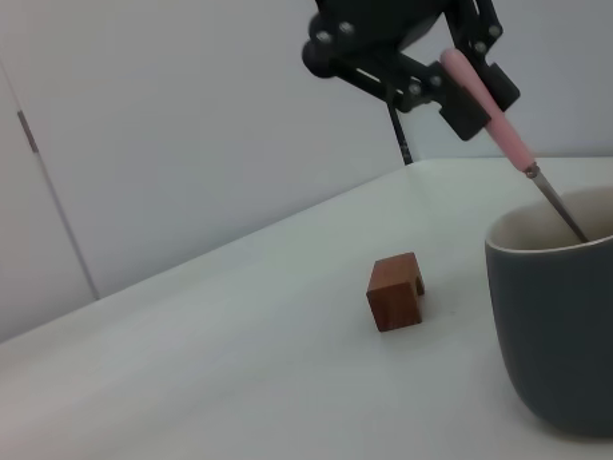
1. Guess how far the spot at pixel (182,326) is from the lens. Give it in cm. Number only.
68.0
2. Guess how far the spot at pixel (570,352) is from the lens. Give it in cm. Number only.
33.1
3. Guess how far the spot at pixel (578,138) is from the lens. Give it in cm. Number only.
77.6
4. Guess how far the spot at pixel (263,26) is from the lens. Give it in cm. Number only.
92.4
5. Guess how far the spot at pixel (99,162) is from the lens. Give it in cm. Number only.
87.7
